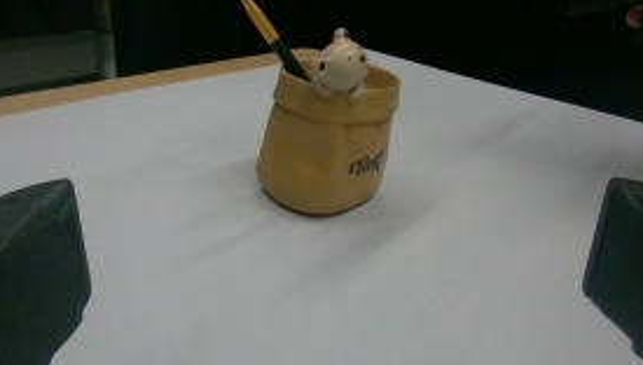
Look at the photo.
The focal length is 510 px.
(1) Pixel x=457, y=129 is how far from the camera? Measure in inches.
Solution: About 19.6 inches
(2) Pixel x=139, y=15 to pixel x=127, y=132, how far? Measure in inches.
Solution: About 70.1 inches
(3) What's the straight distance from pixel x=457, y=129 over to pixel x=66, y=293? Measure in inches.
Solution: About 18.1 inches
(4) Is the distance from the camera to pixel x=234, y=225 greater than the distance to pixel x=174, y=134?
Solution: No
